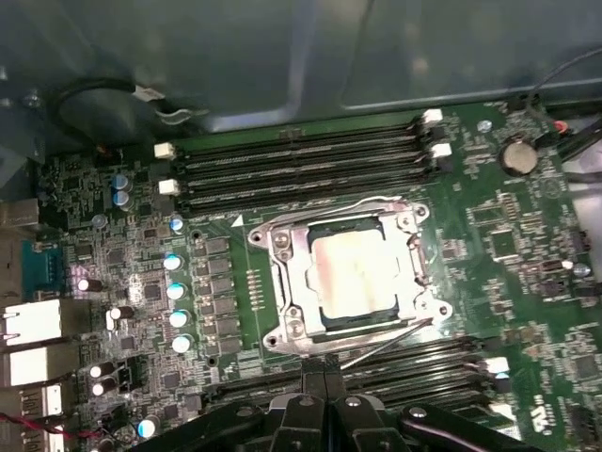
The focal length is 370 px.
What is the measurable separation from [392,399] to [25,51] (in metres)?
0.213

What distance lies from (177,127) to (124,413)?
0.149 meters

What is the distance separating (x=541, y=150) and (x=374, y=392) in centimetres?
17.6

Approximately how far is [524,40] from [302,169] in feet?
0.409

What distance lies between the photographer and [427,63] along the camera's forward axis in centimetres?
18.3

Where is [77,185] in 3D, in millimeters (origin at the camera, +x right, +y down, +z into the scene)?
(-121, -24, 202)

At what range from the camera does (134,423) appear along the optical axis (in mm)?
182

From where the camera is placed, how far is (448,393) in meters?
0.191

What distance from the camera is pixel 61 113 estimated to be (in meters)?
0.163

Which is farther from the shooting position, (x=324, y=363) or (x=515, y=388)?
(x=515, y=388)

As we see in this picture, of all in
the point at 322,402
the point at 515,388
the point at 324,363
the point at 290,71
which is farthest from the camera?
the point at 515,388

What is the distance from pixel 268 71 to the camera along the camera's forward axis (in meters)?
0.171

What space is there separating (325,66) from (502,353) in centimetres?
17.6

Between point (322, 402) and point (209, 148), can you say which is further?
point (209, 148)

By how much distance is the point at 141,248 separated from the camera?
19.8cm

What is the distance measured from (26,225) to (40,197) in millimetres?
27

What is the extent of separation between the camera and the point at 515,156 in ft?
0.715

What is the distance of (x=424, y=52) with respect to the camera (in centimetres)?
17.3

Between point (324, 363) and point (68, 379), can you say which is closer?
point (324, 363)

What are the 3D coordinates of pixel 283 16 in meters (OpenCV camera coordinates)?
(-0.006, -0.080, 0.139)

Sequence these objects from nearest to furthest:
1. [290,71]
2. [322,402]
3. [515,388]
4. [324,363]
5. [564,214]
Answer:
[322,402], [324,363], [290,71], [515,388], [564,214]

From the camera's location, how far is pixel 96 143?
0.188 m

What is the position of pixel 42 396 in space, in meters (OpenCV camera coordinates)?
(-0.116, 0.076, 0.168)
